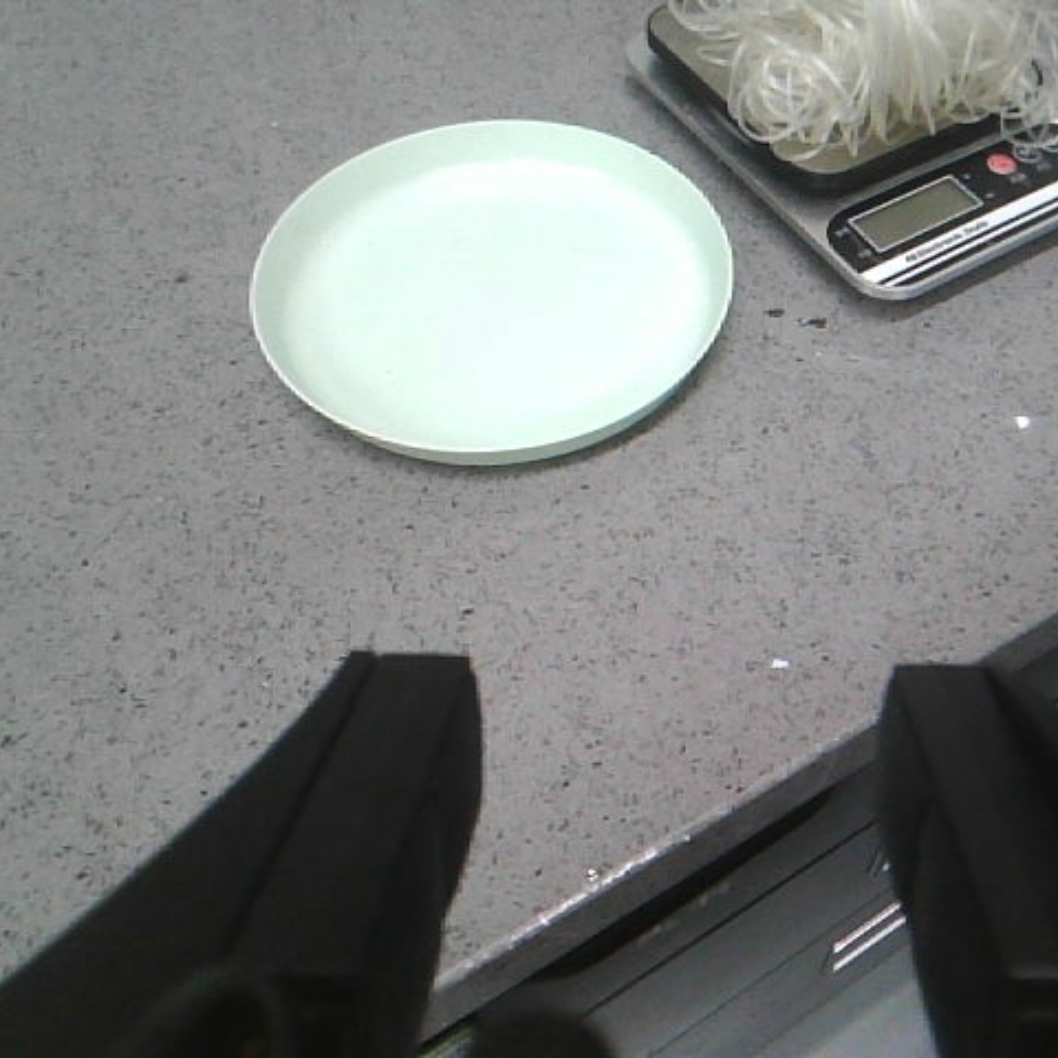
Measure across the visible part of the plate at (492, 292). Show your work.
Physical span ≈ 17.9 cm
Opposite edges: (252, 293), (730, 293)
Span in pixels = 730 - 252 = 478 px
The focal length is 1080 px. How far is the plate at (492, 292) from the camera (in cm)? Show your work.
Depth = focal length * physical span / span in pixels = 1080 * 17.9 / 478 = 40.4 cm
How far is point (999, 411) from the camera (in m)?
0.404
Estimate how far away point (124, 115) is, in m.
0.505
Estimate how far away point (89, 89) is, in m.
0.516
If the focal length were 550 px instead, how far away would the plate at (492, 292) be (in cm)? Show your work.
Depth = focal length * physical span / span in pixels = 550 * 17.9 / 478 = 20.6 cm
